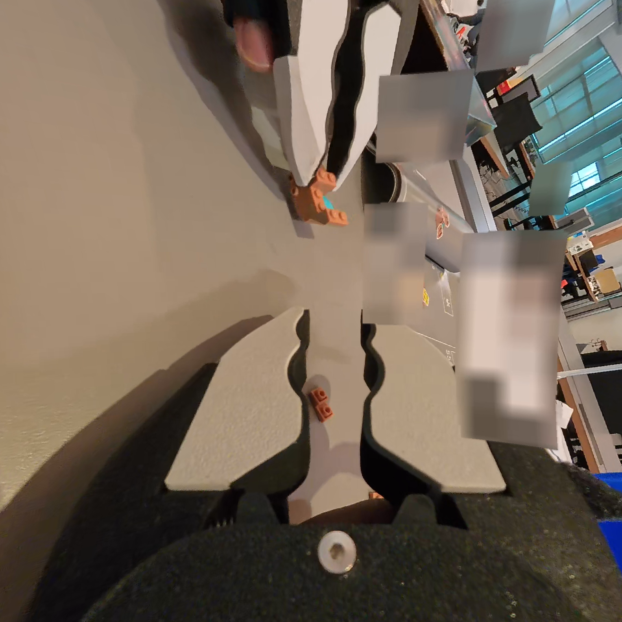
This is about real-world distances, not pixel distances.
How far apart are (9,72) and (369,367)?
16.0cm

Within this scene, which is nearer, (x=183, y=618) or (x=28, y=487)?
(x=183, y=618)

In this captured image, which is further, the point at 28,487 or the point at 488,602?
the point at 28,487

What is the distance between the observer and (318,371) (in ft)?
0.55

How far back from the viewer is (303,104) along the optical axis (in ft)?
0.52

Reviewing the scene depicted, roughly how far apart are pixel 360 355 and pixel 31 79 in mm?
184

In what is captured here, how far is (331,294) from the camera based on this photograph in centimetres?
19.8

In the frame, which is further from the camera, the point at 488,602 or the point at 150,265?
the point at 150,265

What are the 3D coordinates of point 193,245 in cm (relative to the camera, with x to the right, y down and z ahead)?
(-5.0, -2.8, 14.7)

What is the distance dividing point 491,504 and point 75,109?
0.18m

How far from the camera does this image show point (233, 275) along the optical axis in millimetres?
154

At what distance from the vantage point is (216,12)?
0.23m

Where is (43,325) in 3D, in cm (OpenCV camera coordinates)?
(-7.9, 0.5, 10.2)

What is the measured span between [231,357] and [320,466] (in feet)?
0.27

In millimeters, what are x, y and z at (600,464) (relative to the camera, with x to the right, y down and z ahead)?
(1228, 651, 1190)

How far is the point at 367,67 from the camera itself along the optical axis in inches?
6.87

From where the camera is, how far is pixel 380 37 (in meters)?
0.17

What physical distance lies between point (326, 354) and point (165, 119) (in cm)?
13.9

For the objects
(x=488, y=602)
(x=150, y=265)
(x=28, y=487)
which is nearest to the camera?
(x=488, y=602)

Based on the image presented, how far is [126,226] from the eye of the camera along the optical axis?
13.0 cm

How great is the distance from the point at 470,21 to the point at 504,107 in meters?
0.69

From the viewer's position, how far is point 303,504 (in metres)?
0.13

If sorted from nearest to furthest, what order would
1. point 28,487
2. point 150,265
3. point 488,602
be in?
point 488,602 → point 28,487 → point 150,265
